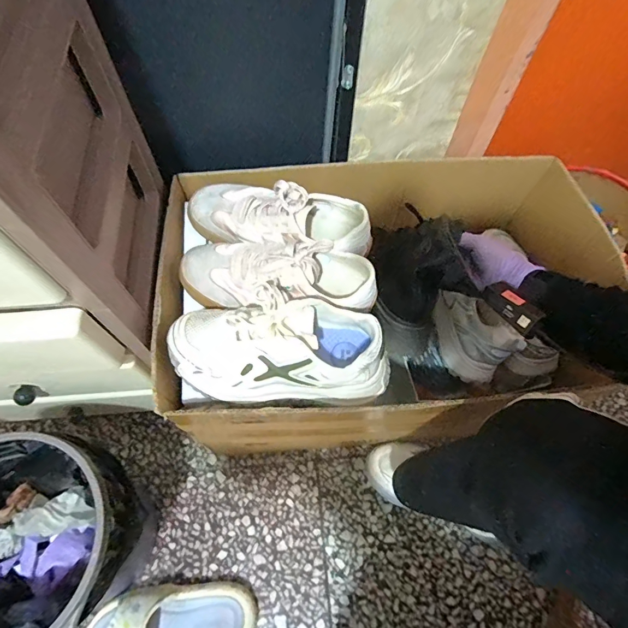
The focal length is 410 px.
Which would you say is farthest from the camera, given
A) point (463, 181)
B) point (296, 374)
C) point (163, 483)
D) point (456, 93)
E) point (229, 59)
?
point (163, 483)

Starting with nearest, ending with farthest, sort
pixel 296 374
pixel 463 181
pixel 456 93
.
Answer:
pixel 296 374 < pixel 456 93 < pixel 463 181

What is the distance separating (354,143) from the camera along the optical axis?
24.31 inches

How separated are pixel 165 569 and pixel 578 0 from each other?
1259 millimetres

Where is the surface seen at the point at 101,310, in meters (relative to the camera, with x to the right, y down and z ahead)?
(-0.201, -0.003, 0.392)

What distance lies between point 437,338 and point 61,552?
1.950 ft

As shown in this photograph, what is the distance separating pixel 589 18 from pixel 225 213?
866mm

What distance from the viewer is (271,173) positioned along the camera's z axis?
1.979 feet

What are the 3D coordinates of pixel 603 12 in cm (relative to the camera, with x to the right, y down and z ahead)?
(57.1, -59.5, 81.6)

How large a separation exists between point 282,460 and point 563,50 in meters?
1.058

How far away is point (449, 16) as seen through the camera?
473 mm

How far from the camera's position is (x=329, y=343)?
48.8 centimetres

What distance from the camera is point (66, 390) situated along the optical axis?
0.554 m

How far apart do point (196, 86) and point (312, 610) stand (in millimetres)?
764

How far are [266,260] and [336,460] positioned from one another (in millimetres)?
402

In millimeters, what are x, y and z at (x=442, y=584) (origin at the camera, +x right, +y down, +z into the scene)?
(202, 423, 648)

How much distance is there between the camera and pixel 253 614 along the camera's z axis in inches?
24.34

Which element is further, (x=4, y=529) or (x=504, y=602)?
(x=504, y=602)

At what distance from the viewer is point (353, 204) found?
1.751ft

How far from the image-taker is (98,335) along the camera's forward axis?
1.347 feet

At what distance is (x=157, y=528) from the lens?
2.196 ft

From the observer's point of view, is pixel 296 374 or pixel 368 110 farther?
pixel 368 110

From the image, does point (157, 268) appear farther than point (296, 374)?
Yes
